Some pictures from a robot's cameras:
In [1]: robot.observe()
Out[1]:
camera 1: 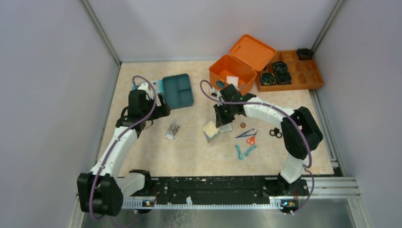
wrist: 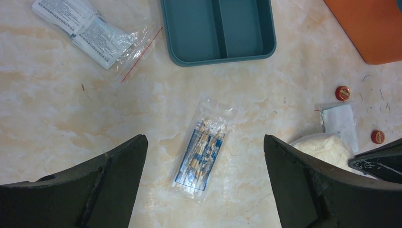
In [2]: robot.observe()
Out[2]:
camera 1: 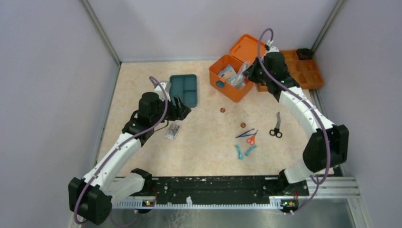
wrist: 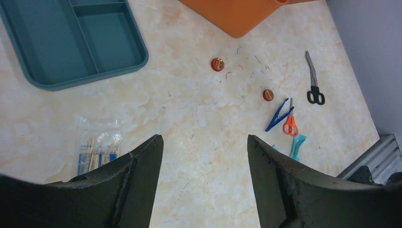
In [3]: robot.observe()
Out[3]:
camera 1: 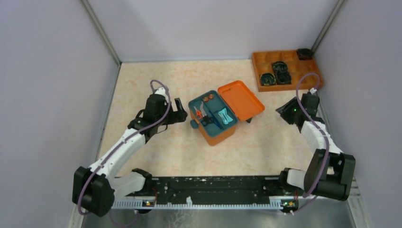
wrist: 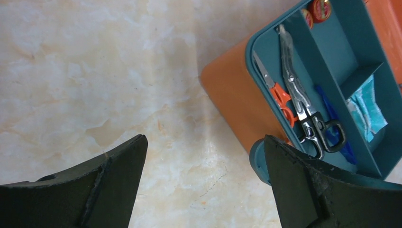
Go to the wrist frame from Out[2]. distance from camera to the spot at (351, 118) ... 58 cm
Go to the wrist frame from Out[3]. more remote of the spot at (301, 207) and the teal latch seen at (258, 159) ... The teal latch seen at (258, 159)
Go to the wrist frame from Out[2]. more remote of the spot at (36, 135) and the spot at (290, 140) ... The spot at (290, 140)
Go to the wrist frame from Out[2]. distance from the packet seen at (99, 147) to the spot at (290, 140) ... 38 cm
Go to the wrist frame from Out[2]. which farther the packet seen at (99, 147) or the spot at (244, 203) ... The spot at (244, 203)
